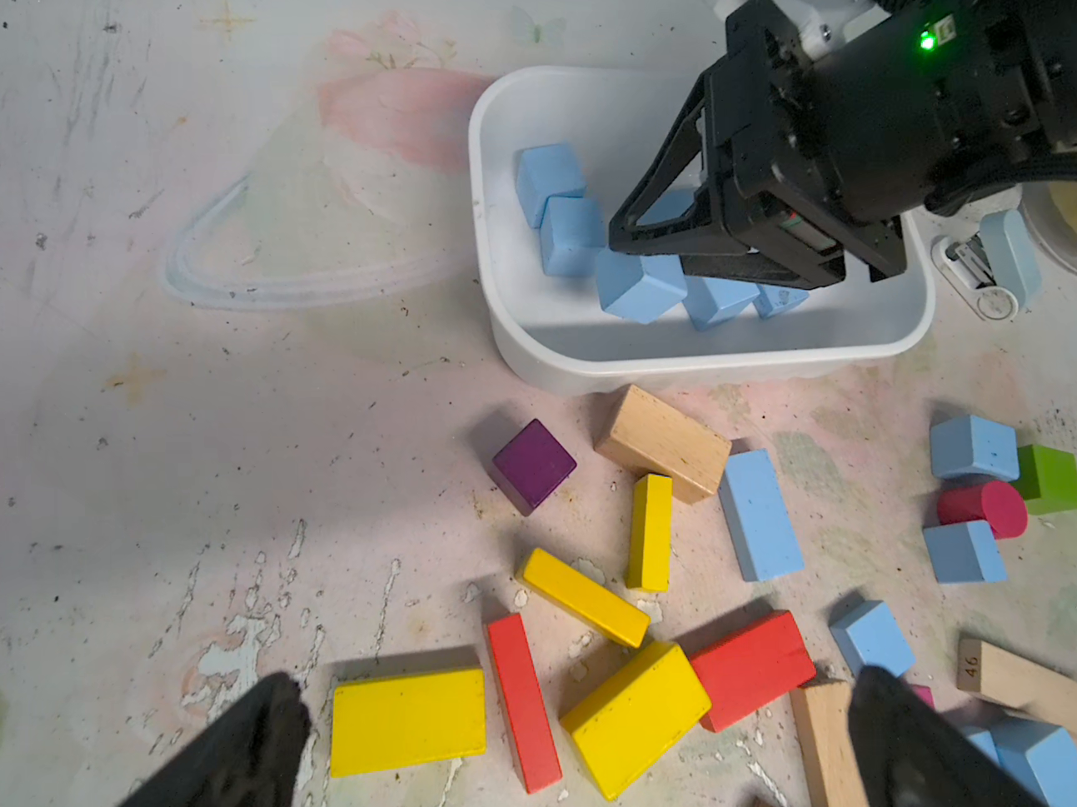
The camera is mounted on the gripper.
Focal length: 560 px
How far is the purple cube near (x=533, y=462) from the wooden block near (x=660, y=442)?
2.5 inches
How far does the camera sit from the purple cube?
10.2 inches
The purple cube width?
1.3 inches
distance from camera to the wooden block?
10.9 inches
